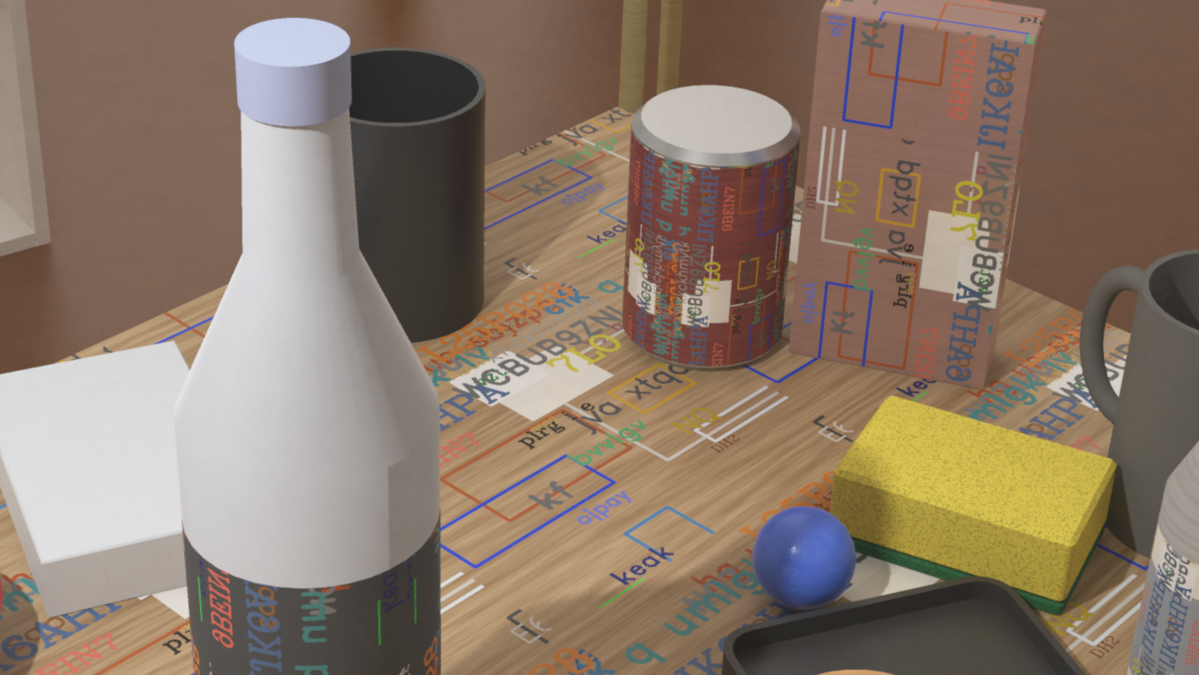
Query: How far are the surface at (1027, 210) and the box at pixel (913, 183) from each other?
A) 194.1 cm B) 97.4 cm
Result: A)
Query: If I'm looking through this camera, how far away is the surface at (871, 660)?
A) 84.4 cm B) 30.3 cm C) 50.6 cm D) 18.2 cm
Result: A)
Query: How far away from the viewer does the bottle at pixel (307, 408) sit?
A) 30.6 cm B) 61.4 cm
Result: B)
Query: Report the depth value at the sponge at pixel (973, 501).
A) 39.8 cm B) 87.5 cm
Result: B)
